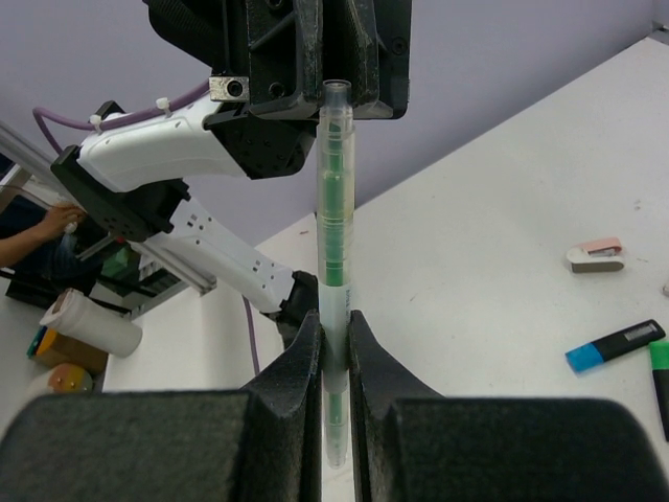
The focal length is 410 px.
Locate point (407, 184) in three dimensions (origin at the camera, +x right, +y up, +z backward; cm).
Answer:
(12.9, 14.5, -82.3)

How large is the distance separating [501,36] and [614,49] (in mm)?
255

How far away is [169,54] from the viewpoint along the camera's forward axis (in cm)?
62.6

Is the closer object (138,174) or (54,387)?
(138,174)

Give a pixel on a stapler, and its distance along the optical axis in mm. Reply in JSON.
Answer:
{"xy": [596, 254], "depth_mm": 538}

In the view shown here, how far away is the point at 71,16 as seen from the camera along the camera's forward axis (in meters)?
0.57

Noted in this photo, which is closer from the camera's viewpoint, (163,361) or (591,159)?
(591,159)

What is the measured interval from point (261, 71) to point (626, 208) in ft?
2.00

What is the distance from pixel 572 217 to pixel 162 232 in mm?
566

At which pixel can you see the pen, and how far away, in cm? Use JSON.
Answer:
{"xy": [332, 209], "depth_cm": 10.9}

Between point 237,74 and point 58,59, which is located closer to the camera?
point 237,74

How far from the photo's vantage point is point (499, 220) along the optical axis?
669 mm

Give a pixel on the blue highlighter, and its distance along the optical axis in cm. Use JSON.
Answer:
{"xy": [616, 346], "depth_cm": 47.5}

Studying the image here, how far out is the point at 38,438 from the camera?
0.03 m

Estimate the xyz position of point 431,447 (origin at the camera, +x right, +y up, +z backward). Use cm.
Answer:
(0.7, -1.5, -3.1)

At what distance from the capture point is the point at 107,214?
440 millimetres

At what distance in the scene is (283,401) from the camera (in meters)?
0.07

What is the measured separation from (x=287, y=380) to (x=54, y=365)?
277.4cm

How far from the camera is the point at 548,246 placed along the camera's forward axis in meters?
0.60

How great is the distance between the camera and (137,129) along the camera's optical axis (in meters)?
0.36
